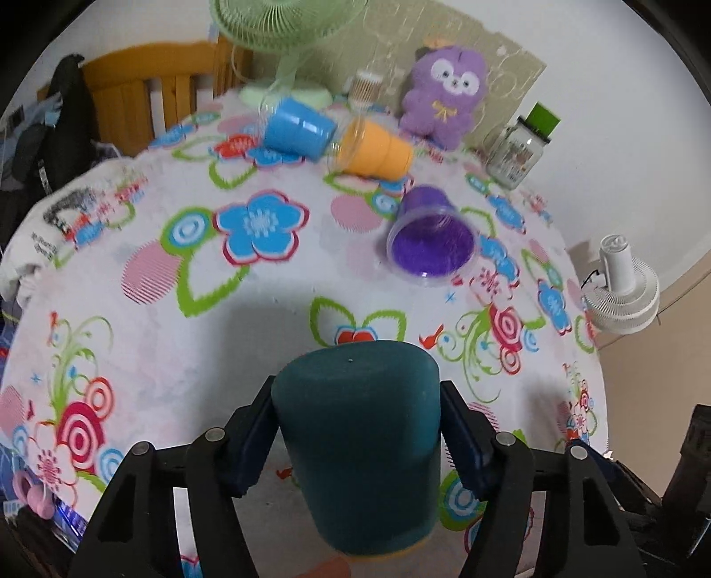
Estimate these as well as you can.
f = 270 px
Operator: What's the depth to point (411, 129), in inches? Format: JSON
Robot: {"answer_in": 16.0}
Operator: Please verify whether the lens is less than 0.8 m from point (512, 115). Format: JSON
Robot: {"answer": true}
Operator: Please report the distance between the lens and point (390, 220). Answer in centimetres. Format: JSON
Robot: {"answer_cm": 27.3}
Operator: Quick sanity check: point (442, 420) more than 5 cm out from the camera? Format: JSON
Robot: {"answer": true}
